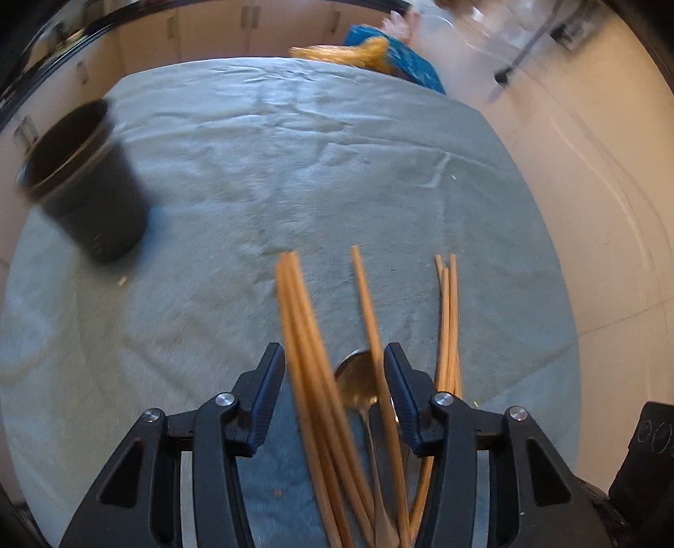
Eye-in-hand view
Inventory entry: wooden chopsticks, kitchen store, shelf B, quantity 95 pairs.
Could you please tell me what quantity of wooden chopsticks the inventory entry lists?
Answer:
95 pairs
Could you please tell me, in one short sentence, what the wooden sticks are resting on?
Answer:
The wooden sticks are resting on the cloth-covered table.
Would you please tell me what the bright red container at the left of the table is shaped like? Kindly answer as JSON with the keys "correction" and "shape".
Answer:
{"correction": "The container at the left is not bright red; it is dark grey or black.", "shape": "like a cup or small bucket, open at the top"}
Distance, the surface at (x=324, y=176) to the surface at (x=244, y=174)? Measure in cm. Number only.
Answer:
6.9
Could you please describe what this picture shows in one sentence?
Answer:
A robot gripper's two black fingers are held over a cloth-covered table with wooden chopsticks, a metal spoon and a dark cup-like container on it, in a room with cabinets and a shiny pale floor.
